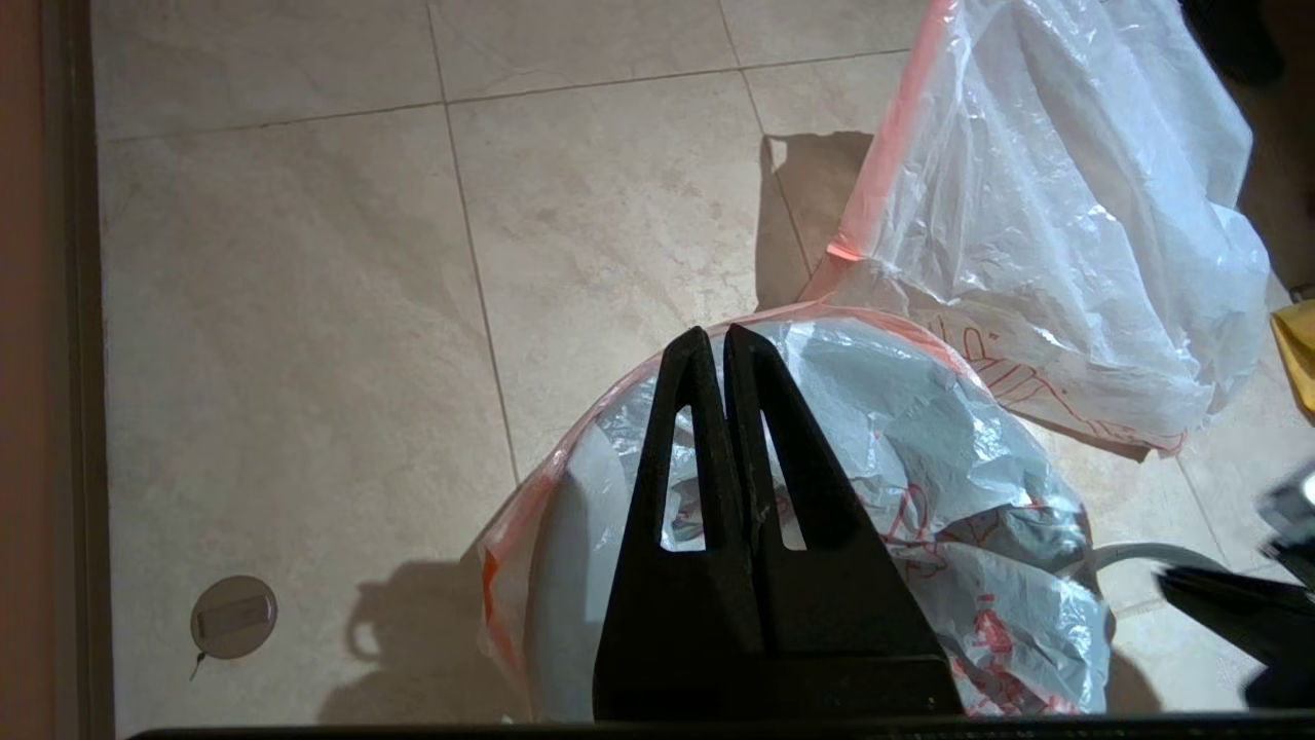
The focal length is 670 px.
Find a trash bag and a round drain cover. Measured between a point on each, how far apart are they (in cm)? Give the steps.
Trash bag: at (1048, 234), depth ≈ 44.3 cm
Round drain cover: at (234, 613), depth ≈ 50.4 cm
Offset across the image ≈ 64.4 cm
Depth offset = 50.4 − 44.3 = 6.1 cm
Total distance = √(offset across the image² + depth offset²) = √(64.4² + 6.1²) = 64.7 cm
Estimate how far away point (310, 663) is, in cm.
50.1
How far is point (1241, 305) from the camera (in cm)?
46.3
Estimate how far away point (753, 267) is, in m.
0.66
